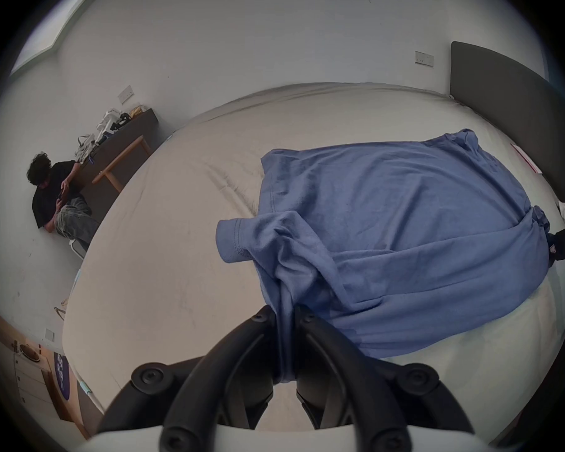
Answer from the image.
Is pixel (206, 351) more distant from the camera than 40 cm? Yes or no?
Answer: No
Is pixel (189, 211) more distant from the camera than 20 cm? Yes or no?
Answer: Yes
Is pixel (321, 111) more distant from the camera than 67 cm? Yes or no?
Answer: No
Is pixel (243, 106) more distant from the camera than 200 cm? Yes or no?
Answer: No
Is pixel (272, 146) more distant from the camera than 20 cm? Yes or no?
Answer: Yes
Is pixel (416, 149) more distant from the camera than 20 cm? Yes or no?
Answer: Yes
